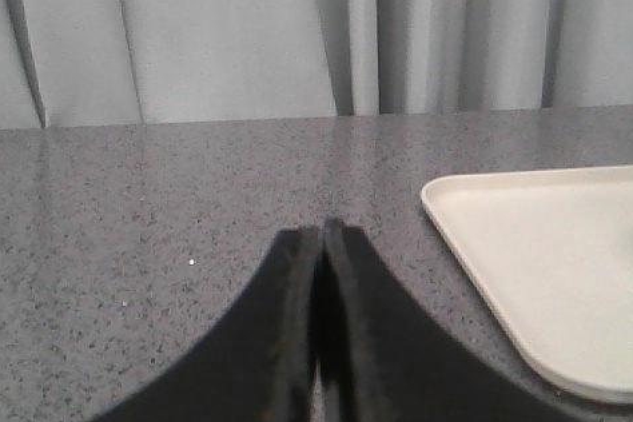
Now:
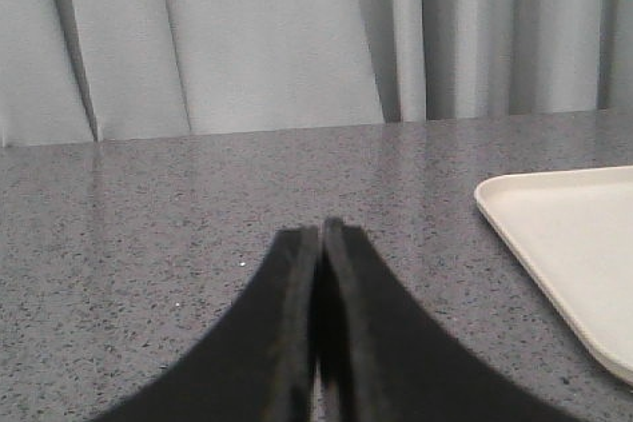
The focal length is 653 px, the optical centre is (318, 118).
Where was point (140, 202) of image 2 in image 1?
[89, 194]
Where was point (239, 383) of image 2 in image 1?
on the gripper
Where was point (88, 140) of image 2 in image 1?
[35, 127]
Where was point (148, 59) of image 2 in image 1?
[99, 46]
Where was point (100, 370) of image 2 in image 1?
[45, 371]
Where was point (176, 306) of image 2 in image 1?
[123, 305]
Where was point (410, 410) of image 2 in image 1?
on the gripper
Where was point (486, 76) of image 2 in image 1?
[437, 73]
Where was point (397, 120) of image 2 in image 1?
[349, 114]
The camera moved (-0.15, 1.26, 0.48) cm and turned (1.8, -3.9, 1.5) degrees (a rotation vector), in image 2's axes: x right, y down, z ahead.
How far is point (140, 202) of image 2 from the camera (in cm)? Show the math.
In image 1: (89, 194)
Lens distortion: small
Without the rotation = (89, 194) rotated by (-1.8, 3.9, -1.5) degrees = (139, 218)
Disparity in y = 218 - 202 = 16 px
Pixels from centre = 218 - 118 = 100 px
Depth = (focal length * move down - pixels from centre * move ahead) / disparity = (653 * 1.26 - 100 * 0.48) / 16 = (822.78 - 48) / 16 = 774.78 / 16 = 48.4 cm
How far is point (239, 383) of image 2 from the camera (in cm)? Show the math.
In image 1: it moves with the camera, so can't triangulate
Depth: about 6.8 cm
